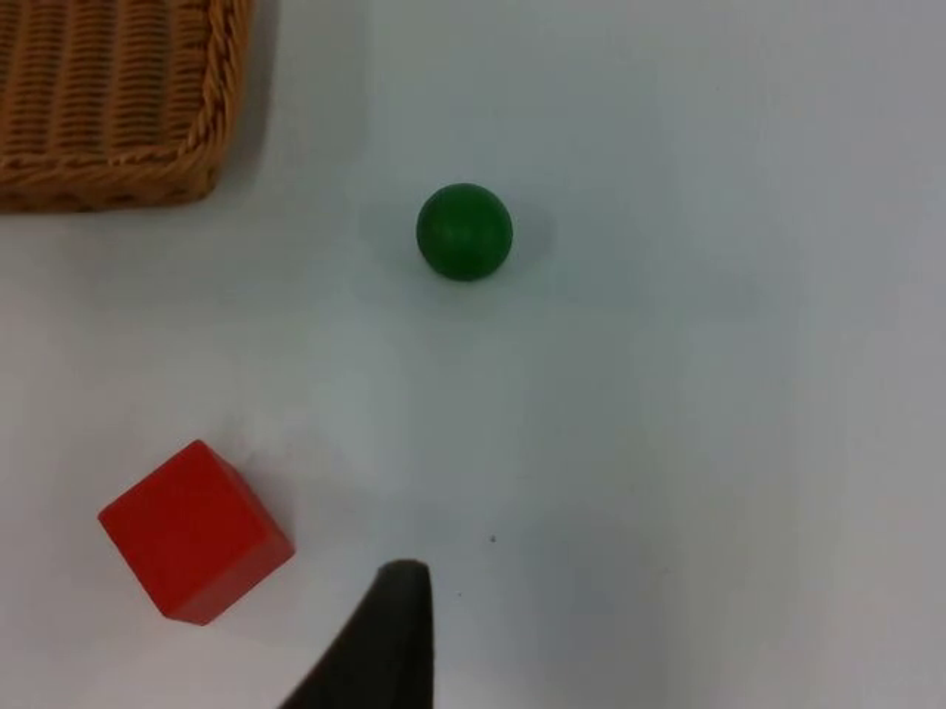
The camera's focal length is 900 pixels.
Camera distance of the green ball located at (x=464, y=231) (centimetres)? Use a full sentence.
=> The green ball located at (x=464, y=231) sits 39.6cm from the camera.
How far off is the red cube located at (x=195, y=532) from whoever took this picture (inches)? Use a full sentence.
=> Along the camera's viewing axis, the red cube located at (x=195, y=532) is 13.4in out.
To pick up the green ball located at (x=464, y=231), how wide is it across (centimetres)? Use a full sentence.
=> The physical width of the green ball located at (x=464, y=231) comes out to 4.4cm.
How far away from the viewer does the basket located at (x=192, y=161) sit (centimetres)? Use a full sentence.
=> The depth of the basket located at (x=192, y=161) is 37.4cm.
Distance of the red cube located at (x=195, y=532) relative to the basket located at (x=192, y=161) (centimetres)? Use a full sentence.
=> A straight line from the basket located at (x=192, y=161) to the red cube located at (x=195, y=532) would be 15.2cm long.
